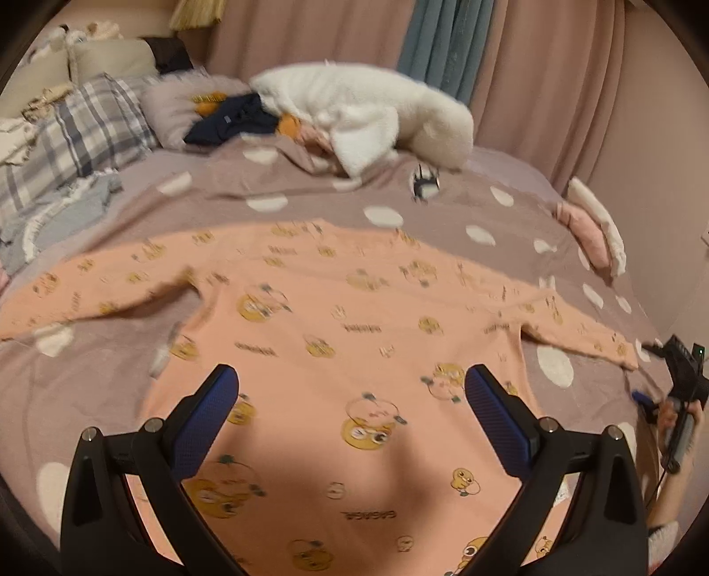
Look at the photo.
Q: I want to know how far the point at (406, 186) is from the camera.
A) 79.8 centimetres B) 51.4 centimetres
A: B) 51.4 centimetres
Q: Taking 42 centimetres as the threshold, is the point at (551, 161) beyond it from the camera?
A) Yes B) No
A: A) Yes
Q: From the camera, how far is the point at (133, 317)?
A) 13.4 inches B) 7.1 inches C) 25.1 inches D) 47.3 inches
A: B) 7.1 inches
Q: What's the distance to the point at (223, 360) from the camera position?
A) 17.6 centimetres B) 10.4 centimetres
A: A) 17.6 centimetres
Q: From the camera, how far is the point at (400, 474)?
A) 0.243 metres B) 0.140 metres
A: B) 0.140 metres
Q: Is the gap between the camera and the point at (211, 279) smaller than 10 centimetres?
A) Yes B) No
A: B) No
